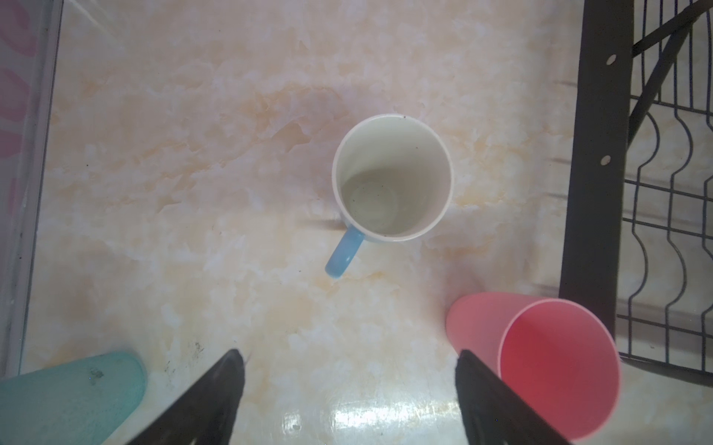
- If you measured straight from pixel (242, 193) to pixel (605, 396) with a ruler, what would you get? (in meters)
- About 0.325 m
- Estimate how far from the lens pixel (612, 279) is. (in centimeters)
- About 19.2 cm
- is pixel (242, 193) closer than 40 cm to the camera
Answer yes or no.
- Yes
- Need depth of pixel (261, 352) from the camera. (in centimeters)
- About 24.8 cm
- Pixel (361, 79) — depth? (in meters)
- About 0.288 m
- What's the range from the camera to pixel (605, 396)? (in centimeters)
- About 15.7 cm
